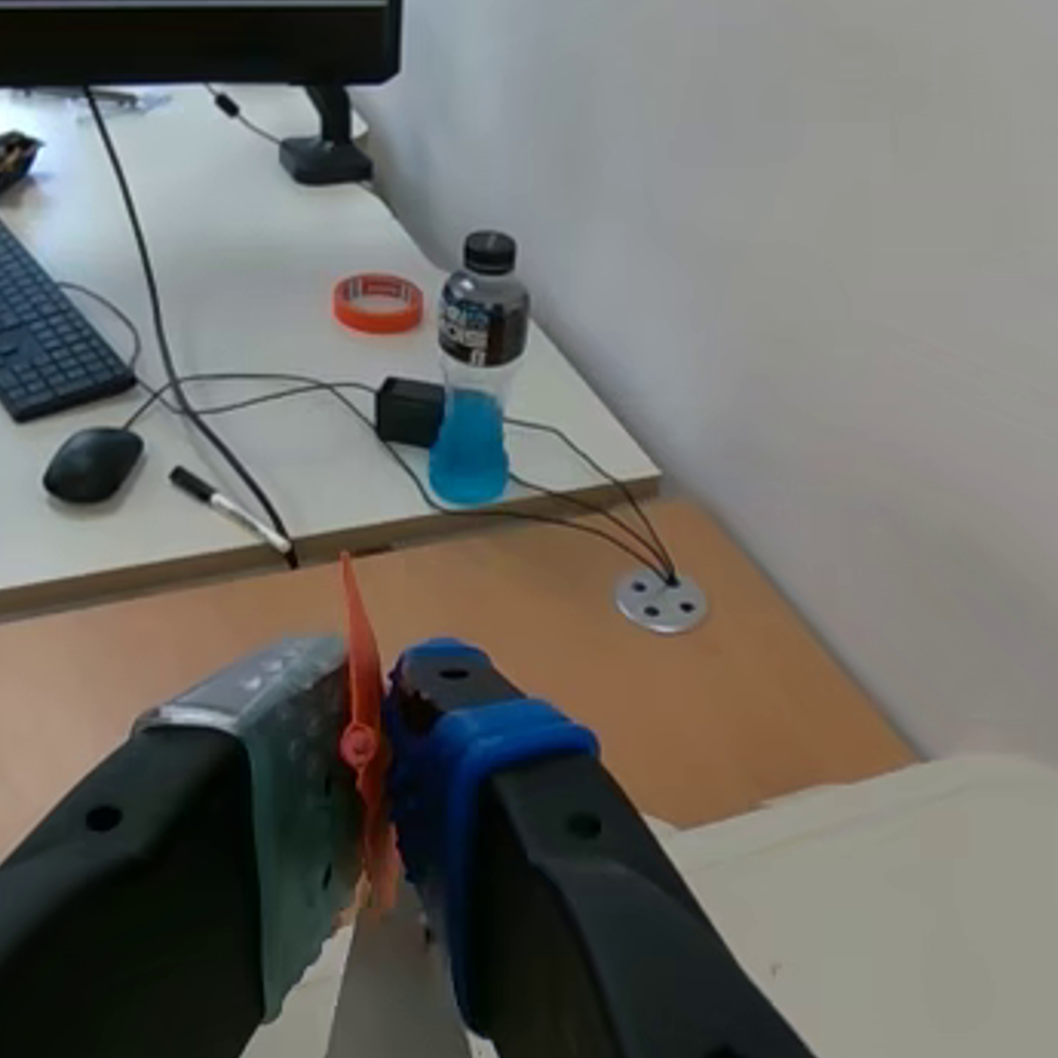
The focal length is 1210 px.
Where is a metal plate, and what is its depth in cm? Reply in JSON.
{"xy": [651, 602], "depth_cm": 95.4}
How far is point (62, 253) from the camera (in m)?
1.247
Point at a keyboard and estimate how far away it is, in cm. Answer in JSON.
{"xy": [19, 326], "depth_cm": 111.4}
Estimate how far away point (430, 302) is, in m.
1.248
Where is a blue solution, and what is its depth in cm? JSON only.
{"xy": [467, 455], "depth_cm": 99.8}
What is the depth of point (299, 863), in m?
0.115
